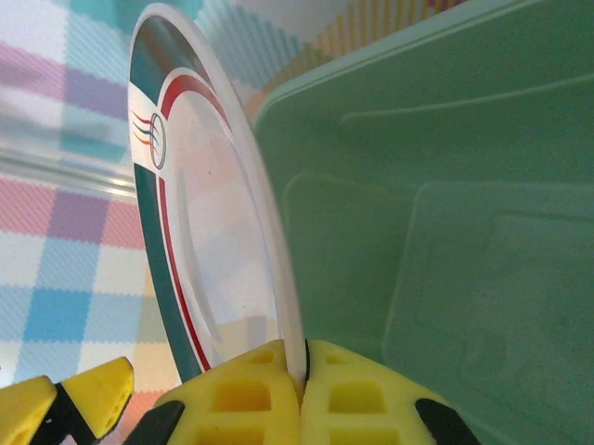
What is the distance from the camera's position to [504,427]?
0.898 feet

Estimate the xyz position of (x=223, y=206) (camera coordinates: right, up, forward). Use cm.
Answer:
(-2.8, 0.7, 14.9)

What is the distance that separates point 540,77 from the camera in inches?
5.87

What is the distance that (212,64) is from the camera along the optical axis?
0.079 metres

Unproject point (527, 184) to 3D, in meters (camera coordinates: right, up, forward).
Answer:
(0.186, 0.031, 0.287)

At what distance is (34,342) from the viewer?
0.598 meters

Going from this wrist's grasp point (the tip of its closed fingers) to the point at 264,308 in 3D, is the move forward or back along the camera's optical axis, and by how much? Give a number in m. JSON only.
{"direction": "forward", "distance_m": 0.042}

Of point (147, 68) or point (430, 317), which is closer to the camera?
point (147, 68)

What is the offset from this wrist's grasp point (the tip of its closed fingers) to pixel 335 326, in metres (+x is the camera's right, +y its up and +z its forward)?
(0.037, -0.057, 0.232)

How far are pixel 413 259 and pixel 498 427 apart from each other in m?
0.156

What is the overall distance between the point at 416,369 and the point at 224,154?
0.303 m

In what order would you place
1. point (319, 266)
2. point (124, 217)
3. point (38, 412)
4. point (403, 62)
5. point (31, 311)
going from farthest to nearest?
point (124, 217), point (31, 311), point (319, 266), point (38, 412), point (403, 62)

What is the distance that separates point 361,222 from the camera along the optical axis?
0.345 metres

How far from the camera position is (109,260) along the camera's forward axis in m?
0.679

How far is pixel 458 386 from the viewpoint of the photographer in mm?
309

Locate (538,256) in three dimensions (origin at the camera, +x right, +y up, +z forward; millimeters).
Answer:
(187, -25, 275)

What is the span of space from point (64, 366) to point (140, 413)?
6.28 inches

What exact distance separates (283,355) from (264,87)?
0.340m

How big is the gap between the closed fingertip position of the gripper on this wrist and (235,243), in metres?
0.065

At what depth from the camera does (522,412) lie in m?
0.265

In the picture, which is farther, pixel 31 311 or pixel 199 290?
pixel 31 311

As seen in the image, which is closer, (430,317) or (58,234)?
(430,317)

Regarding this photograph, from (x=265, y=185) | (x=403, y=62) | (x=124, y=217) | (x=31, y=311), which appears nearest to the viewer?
(x=265, y=185)

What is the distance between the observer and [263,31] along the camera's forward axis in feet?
0.975

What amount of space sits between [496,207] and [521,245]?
3.9 centimetres

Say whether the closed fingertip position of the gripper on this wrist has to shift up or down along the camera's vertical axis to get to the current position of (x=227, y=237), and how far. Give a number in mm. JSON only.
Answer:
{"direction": "up", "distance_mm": 29}

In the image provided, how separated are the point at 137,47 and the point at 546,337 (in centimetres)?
31.1
